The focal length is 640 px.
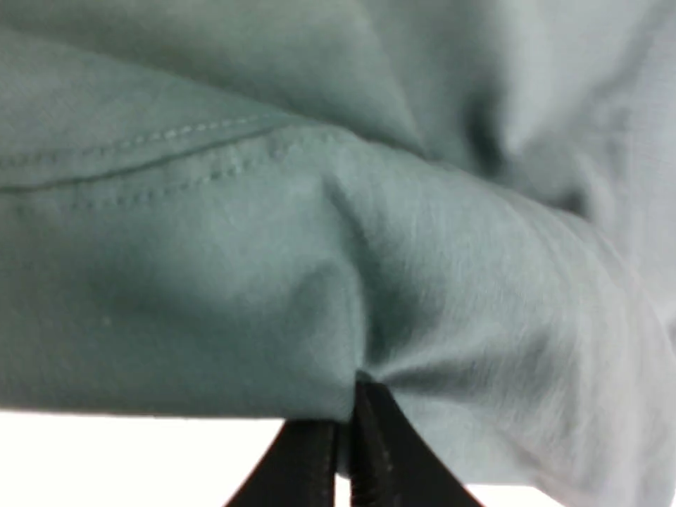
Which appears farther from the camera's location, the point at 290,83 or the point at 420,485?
the point at 290,83

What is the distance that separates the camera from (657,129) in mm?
157

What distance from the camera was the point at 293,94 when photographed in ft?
0.421

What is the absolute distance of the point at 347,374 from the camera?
4.50 inches

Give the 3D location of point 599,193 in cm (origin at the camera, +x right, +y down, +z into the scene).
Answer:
(6.4, -1.5, 15.8)

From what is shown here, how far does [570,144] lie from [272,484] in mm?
110

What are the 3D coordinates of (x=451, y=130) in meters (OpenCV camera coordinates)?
(0.025, -0.027, 0.142)

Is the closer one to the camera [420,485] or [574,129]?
[420,485]

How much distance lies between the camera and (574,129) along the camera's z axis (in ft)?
0.499

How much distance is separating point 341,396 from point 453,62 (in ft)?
0.245

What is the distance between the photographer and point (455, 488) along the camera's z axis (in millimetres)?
80

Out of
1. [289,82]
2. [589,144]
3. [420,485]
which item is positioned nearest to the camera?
[420,485]

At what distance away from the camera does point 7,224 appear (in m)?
0.111

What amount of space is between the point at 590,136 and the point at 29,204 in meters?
0.123

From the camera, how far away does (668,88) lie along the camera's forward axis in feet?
0.507

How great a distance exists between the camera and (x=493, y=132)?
0.143 meters

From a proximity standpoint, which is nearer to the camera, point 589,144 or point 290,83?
point 290,83

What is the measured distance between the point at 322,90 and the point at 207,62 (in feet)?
0.077

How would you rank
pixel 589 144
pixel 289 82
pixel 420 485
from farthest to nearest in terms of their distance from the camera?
pixel 589 144, pixel 289 82, pixel 420 485

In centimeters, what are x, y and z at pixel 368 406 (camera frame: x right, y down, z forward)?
(0.5, 2.5, 10.3)

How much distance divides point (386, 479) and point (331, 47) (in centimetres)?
8.4

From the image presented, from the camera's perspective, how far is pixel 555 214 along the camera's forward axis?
0.152 meters
